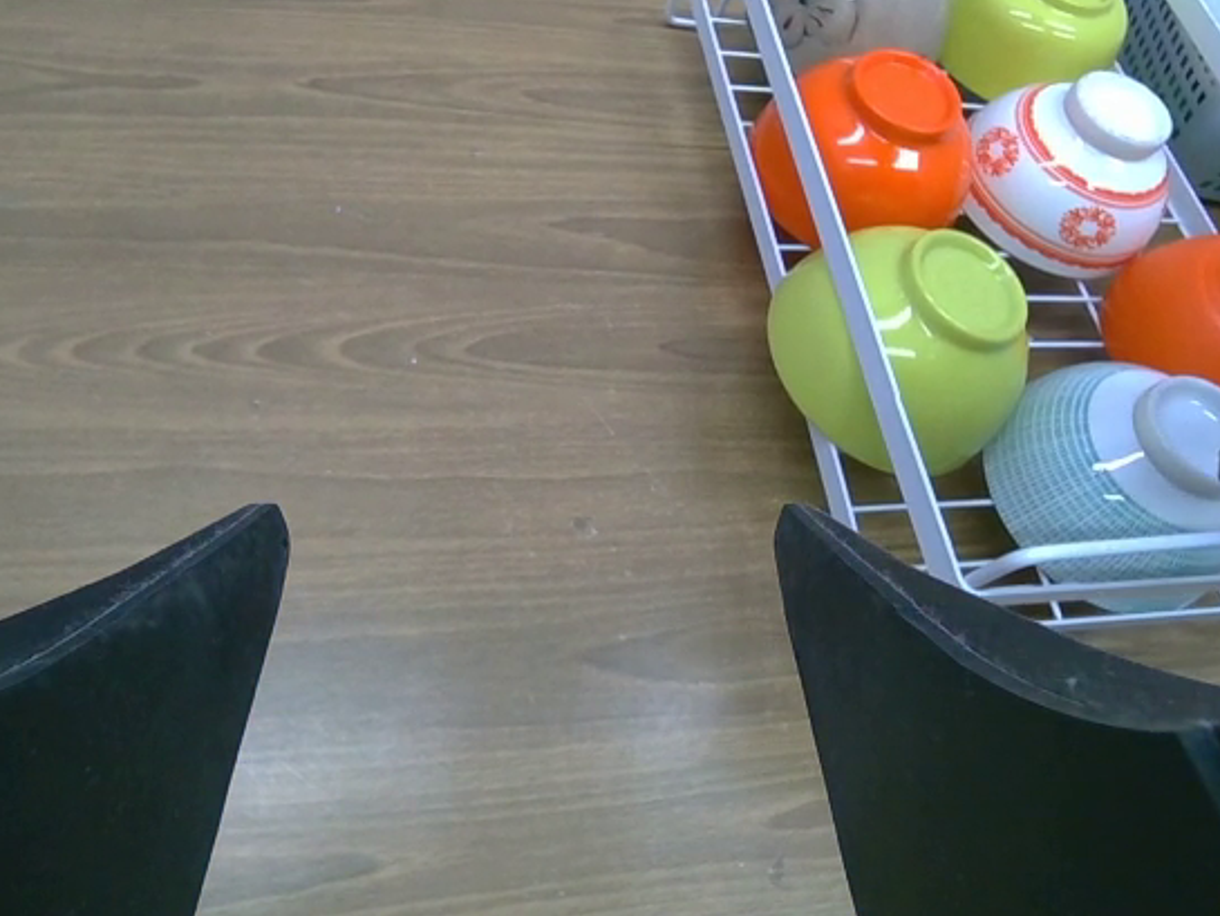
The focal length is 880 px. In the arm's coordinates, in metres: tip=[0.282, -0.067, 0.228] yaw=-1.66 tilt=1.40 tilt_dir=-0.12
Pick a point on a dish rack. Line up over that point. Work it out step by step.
Dish rack: at (941, 522)
Going straight down, the gripper lands at: (450, 743)
Gap right in the image ~ 0.151 m
Gap up in the image ~ 0.054 m
Image right, in the arm's axes = (cos(yaw), sin(yaw)) = (cos(-1.66), sin(-1.66)) = (-0.089, -0.996)
Image up, in the arm's axes = (-sin(yaw), cos(yaw)) = (0.996, -0.089)
Move = gap right * image right + gap up * image up = 0.151 * (-0.089, -0.996) + 0.054 * (0.996, -0.089) = (0.040, -0.155) m
New position = tip + move = (0.282, -0.067) + (0.040, -0.155) = (0.322, -0.222) m
Distance to move = sqrt(0.040**2 + (-0.155)**2) = 0.160 m
Lined up before the move (within 0.02 m)? 0.160 >= 0.02, so no
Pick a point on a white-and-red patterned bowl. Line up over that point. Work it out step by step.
White-and-red patterned bowl: at (1068, 157)
Going straight down, the gripper lands at: (450, 743)
Gap right in the image ~ 0.272 m
Gap up in the image ~ 0.253 m
Image right, in the arm's axes = (cos(yaw), sin(yaw)) = (cos(-1.66), sin(-1.66)) = (-0.089, -0.996)
Image up, in the arm's axes = (-sin(yaw), cos(yaw)) = (0.996, -0.089)
Move = gap right * image right + gap up * image up = 0.272 * (-0.089, -0.996) + 0.253 * (0.996, -0.089) = (0.228, -0.293) m
New position = tip + move = (0.282, -0.067) + (0.228, -0.293) = (0.510, -0.360) m
Distance to move = sqrt(0.228**2 + (-0.293)**2) = 0.371 m
Lined up before the move (within 0.02 m)? 0.371 >= 0.02, so no
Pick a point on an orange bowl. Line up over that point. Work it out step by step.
Orange bowl: at (885, 113)
Going straight down, the gripper lands at: (450, 743)
Gap right in the image ~ 0.169 m
Gap up in the image ~ 0.249 m
Image right, in the arm's axes = (cos(yaw), sin(yaw)) = (cos(-1.66), sin(-1.66)) = (-0.089, -0.996)
Image up, in the arm's axes = (-sin(yaw), cos(yaw)) = (0.996, -0.089)
Move = gap right * image right + gap up * image up = 0.169 * (-0.089, -0.996) + 0.249 * (0.996, -0.089) = (0.233, -0.190) m
New position = tip + move = (0.282, -0.067) + (0.233, -0.190) = (0.515, -0.257) m
Distance to move = sqrt(0.233**2 + (-0.190)**2) = 0.301 m
Lined up before the move (within 0.02 m)? 0.301 >= 0.02, so no
